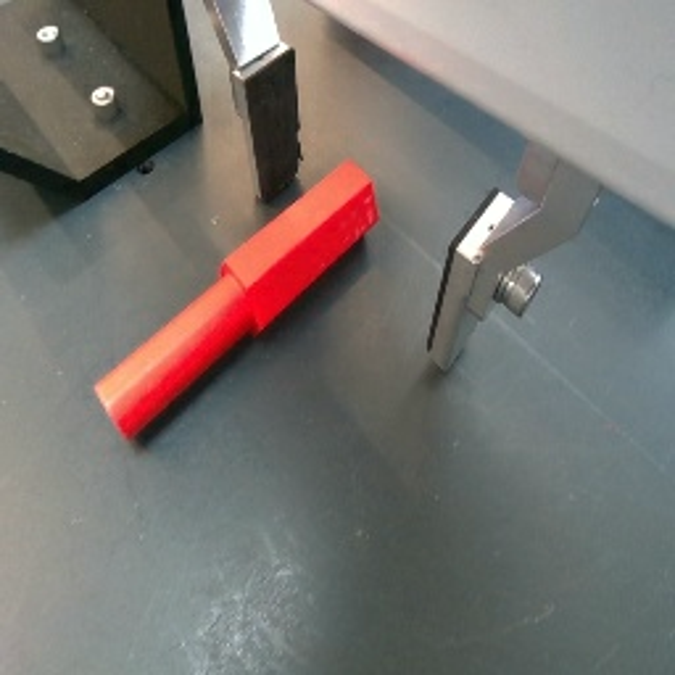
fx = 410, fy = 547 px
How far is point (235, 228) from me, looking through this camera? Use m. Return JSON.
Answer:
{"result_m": 0.158}
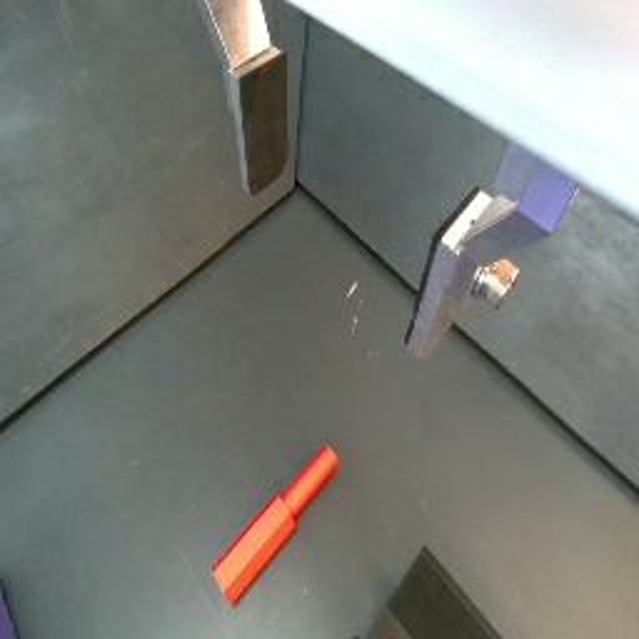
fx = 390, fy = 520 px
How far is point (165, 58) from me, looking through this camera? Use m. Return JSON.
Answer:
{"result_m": 0.350}
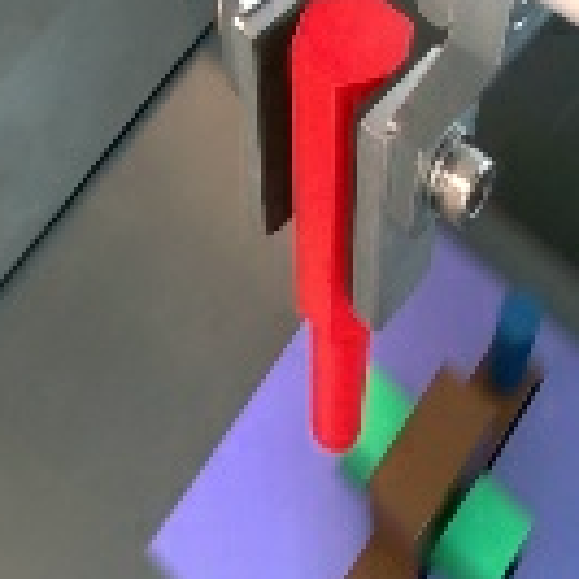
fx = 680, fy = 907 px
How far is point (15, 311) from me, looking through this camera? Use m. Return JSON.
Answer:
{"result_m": 0.527}
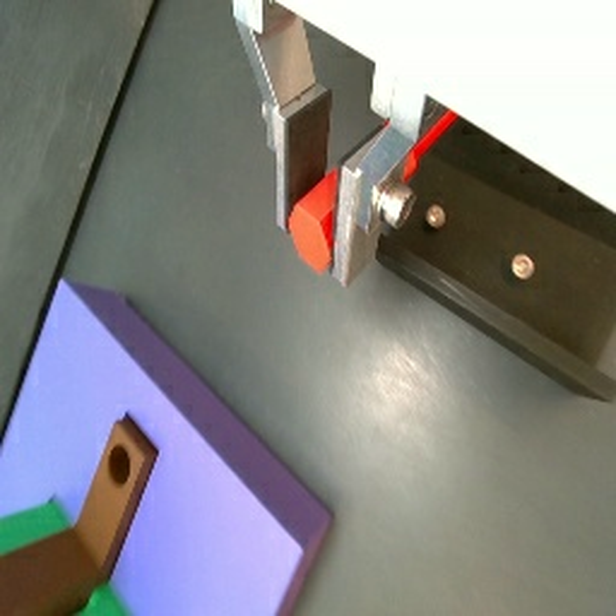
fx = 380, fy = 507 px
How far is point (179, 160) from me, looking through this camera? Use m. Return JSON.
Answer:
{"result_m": 0.314}
